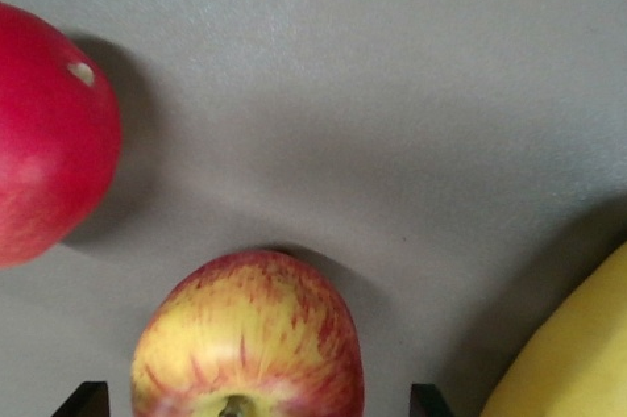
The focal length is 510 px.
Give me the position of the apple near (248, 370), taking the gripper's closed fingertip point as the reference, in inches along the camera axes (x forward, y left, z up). (-1.1, 0.0, 0.9)
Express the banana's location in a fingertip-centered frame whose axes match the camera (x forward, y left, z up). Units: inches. (-0.5, -4.3, 0.9)
